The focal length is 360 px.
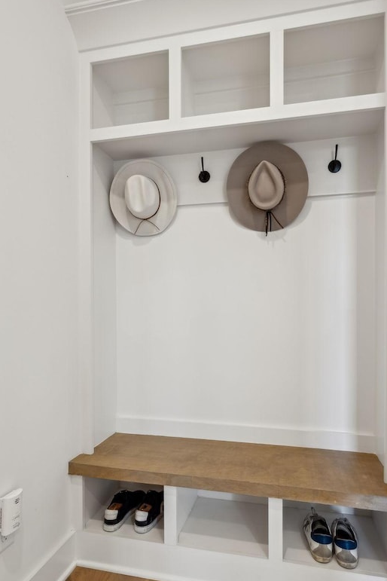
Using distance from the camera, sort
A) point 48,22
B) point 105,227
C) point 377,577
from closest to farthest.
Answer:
point 377,577
point 48,22
point 105,227

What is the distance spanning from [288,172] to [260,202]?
0.21 metres

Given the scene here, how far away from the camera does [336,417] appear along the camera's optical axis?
167cm

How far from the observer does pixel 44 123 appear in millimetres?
1478

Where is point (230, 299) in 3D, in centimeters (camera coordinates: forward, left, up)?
(185, -19, -5)

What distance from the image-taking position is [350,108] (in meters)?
1.45

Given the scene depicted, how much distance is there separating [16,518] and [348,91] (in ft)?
7.20

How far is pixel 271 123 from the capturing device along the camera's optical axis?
1565 millimetres

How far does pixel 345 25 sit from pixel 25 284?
1.62m

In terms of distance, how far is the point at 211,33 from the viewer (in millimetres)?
1595

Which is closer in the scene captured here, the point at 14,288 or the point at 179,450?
the point at 14,288

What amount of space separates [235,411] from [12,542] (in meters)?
1.05

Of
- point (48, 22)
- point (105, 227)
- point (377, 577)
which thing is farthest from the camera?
point (105, 227)

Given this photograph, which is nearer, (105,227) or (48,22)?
(48,22)

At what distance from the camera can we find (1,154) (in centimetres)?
124

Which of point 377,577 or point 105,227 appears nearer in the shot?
point 377,577

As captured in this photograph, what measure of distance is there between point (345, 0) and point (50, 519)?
232 centimetres

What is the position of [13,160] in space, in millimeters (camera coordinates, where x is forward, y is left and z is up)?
(1290, 611, 438)

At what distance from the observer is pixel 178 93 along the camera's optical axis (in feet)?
5.33

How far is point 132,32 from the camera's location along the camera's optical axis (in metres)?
1.66

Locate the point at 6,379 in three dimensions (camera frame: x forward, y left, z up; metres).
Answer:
(1.21, 0.62, -0.30)

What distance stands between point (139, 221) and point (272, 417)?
121 centimetres

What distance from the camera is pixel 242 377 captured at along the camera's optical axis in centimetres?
181
